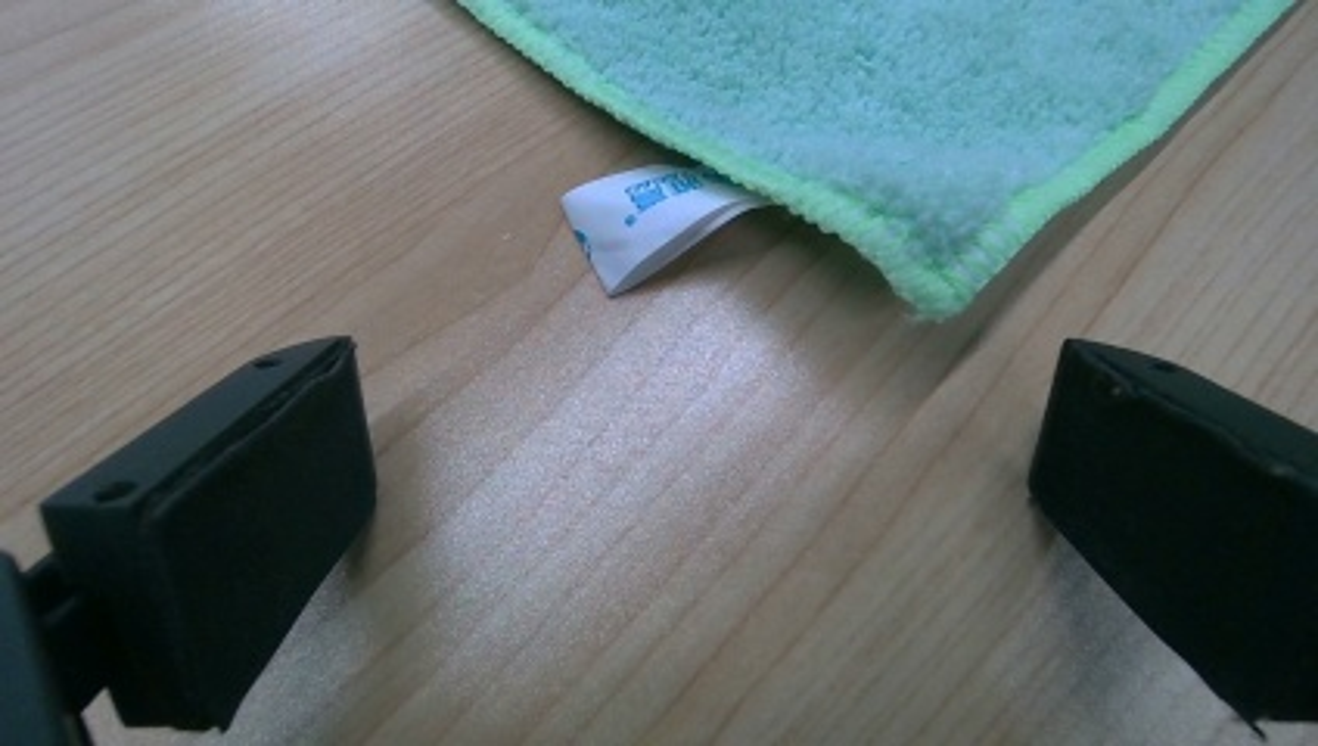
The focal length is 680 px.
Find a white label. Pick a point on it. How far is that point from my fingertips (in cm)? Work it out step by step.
Where the fingertips would meet: at (719, 385), depth ≈ 11.2 cm
White label: at (654, 222), depth ≈ 10.8 cm
Forward = object depth - fingertip depth = 10.8 - 11.2 = -0.4 cm
Right of the fingertips ≈ -1.1 cm
Down from the fingertips ≈ -2.6 cm
Total distance = √(forward² + right² + down²) = √((-0.4)² + (-1.1)² + (-2.6)²) = 2.9 cm
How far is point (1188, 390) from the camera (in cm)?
6.9
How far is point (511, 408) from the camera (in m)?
0.101
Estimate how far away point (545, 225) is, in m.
0.113
